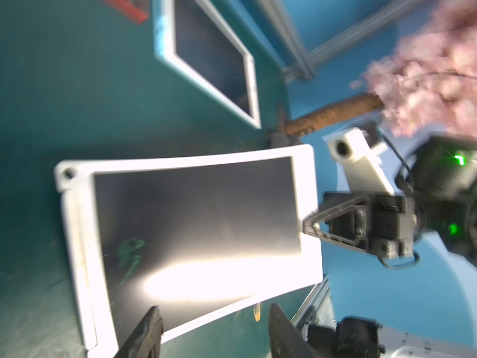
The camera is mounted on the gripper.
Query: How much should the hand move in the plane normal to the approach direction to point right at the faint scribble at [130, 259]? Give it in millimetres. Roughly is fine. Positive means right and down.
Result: (-75, 40)
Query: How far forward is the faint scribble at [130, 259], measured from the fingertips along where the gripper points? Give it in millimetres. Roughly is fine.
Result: 73
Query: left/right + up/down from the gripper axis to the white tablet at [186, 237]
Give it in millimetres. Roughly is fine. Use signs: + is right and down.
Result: (-29, 37)
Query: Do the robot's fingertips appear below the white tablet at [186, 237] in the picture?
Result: yes
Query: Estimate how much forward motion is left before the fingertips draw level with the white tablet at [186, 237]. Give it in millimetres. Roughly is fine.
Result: 96
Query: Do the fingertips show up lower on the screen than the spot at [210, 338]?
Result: no
